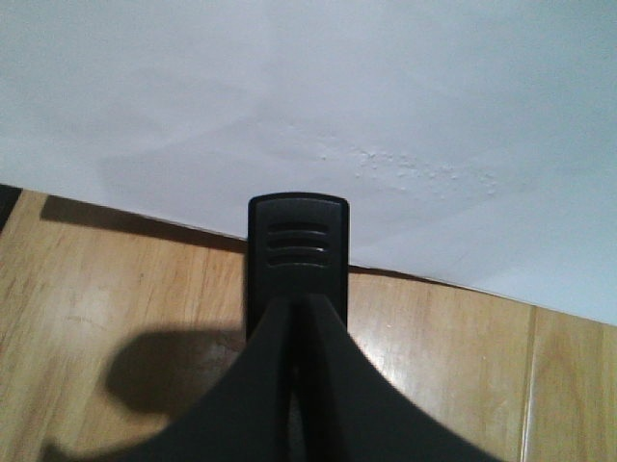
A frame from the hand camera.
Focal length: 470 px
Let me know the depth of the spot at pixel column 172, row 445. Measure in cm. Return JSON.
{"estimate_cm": 6.1}
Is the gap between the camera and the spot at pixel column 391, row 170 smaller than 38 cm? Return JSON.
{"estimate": true}
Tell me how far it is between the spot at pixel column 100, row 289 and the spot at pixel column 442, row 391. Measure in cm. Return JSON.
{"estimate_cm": 15.7}
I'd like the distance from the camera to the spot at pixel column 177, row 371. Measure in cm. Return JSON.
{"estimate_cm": 20.2}
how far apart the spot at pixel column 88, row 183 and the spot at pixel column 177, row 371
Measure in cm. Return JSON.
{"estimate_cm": 9.1}
